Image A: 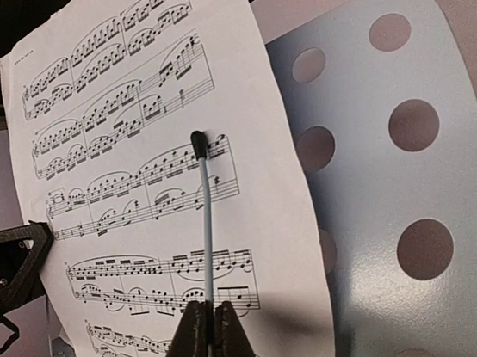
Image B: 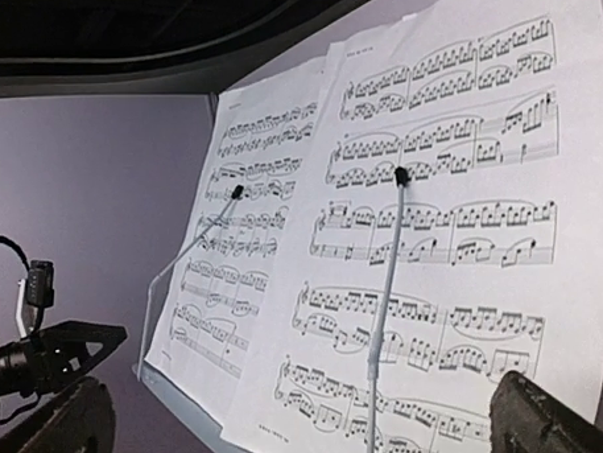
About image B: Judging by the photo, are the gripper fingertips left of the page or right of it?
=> left
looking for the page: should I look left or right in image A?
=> left
